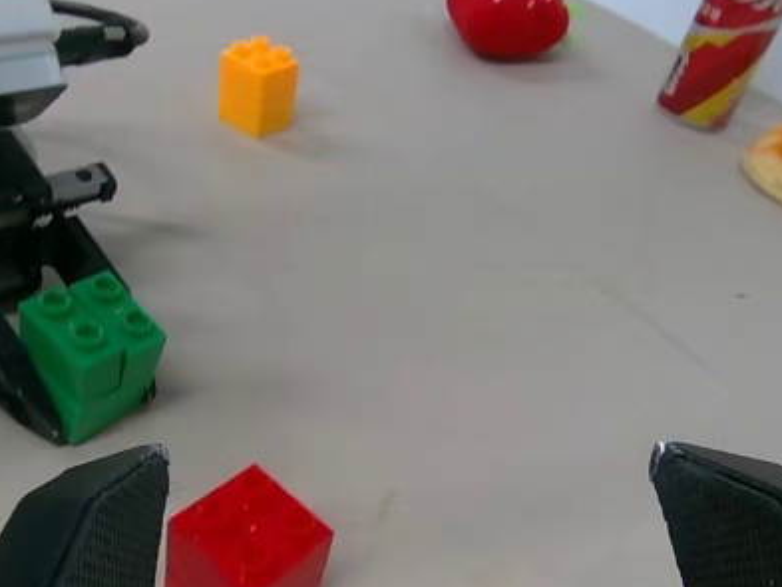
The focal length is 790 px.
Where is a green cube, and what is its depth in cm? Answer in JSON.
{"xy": [92, 341], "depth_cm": 22.9}
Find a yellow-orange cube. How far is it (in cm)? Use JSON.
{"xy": [259, 68], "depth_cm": 40.1}
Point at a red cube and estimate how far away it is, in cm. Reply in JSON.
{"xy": [247, 564], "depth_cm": 18.4}
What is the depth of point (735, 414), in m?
0.32
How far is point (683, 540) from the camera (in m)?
0.10
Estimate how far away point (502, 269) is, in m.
0.37
